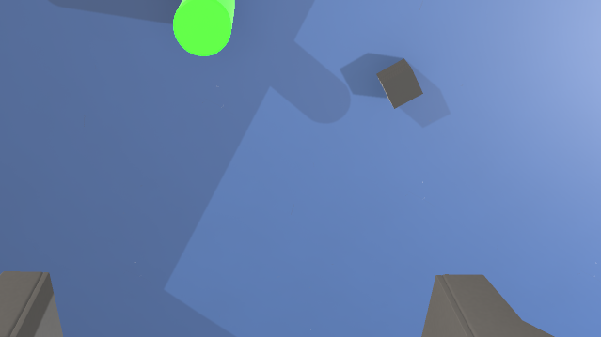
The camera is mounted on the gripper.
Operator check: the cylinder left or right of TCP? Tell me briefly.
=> Going by the photo, left.
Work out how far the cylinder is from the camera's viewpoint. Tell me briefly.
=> Approximately 34.8 cm.
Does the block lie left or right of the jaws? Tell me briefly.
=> Going by the photo, right.
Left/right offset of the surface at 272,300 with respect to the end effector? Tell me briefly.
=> Just about 3.3 cm to the right.
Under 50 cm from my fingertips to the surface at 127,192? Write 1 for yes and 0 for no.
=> 1
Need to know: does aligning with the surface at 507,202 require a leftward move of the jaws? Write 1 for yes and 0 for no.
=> 0
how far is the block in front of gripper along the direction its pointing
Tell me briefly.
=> The block: 31.6 cm.
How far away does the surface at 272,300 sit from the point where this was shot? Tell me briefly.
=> Depth: 56.3 cm.
